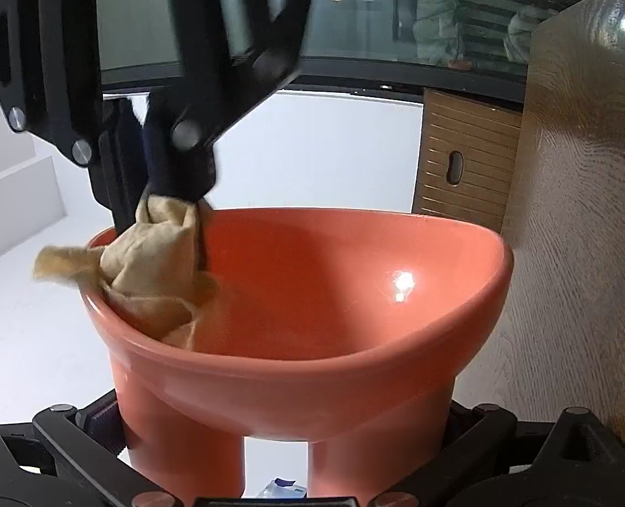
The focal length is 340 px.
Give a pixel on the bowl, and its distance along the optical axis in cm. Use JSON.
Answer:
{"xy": [311, 294], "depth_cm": 17.5}

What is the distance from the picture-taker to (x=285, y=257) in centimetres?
17.8

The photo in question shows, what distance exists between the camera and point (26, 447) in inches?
2.45

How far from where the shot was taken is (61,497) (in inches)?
1.62

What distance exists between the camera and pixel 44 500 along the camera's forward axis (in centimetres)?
3.8

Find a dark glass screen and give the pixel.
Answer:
(405,15)

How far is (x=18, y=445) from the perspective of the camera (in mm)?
61

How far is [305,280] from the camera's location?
0.581 ft

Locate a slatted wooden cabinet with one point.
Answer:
(460, 160)

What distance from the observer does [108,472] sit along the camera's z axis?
55 mm

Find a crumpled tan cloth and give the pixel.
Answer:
[149, 271]
